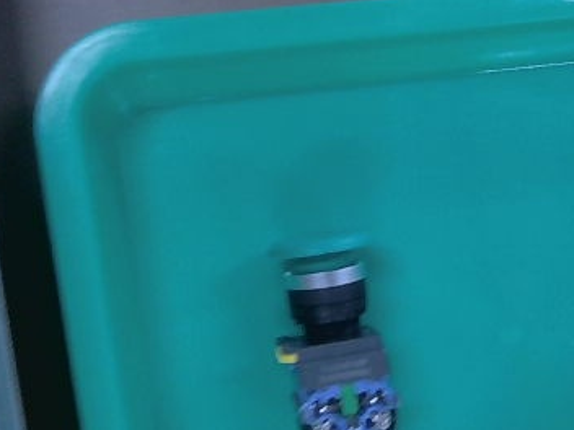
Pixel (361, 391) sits 26.5 centimetres from the camera.
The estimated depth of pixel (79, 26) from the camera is 29.3 centimetres.
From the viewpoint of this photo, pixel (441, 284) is 29.8 centimetres away.
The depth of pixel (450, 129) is 30.1 centimetres.
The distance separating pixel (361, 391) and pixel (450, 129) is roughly 11.1 centimetres.
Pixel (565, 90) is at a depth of 30.6 centimetres.
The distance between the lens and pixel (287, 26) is 26.9 centimetres.
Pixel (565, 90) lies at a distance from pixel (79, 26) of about 19.4 centimetres.
